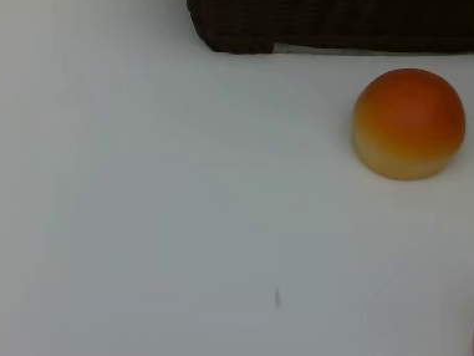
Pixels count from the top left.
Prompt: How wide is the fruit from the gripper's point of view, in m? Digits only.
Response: 0.066

